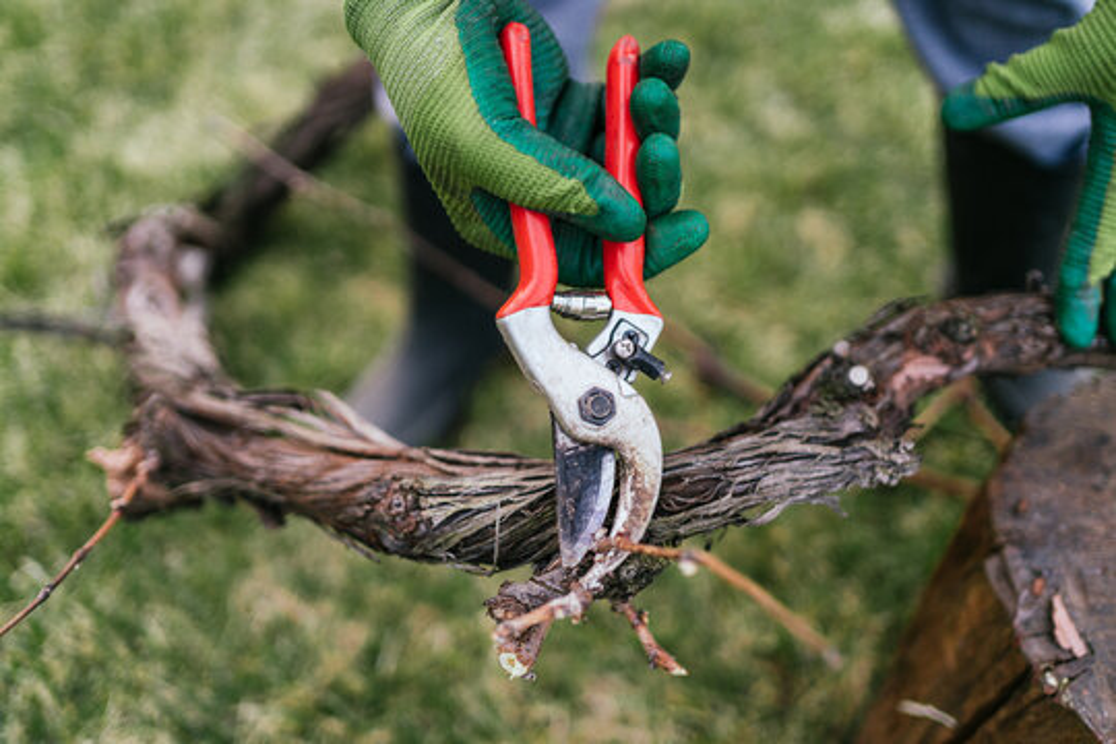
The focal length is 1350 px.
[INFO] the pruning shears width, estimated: 0.056 m
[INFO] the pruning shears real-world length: 0.206 m
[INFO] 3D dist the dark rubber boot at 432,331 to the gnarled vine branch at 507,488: 0.338 m
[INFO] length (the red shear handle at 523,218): 0.108 m
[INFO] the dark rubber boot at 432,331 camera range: 0.861 m
